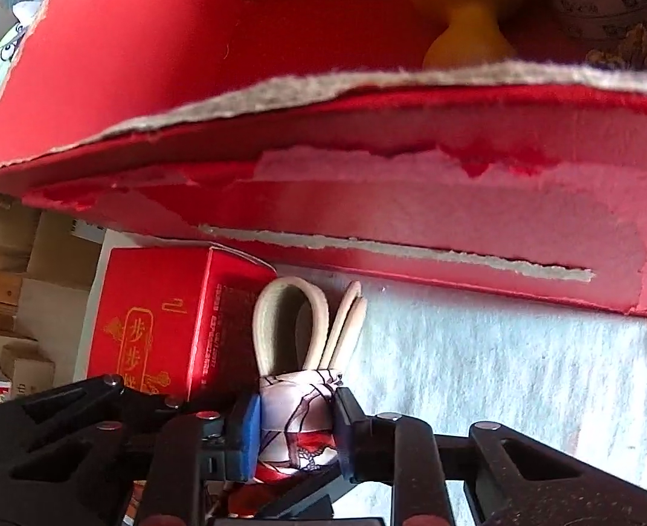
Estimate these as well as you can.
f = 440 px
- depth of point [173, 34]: 9.5 inches.
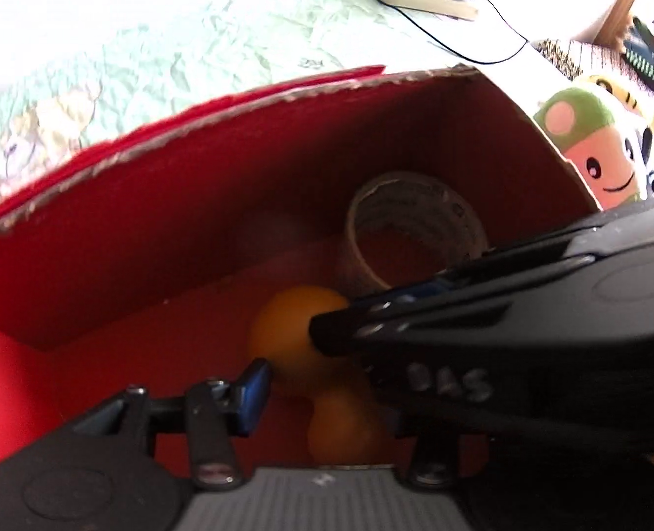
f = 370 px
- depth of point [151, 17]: 14.8 inches.
